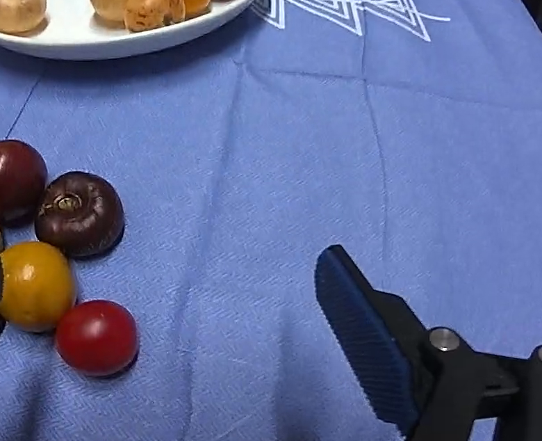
Q1. Depth of the spot at <278, 431> from the viewer (mm)? Return JSON.
A1. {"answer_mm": 163}

Q2. Let me know the depth of the spot at <126, 433>. Use mm. Return JSON.
A2. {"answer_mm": 152}

Q3. Give me the depth of the spot at <187, 115>. Use mm. Return JSON.
A3. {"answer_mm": 237}

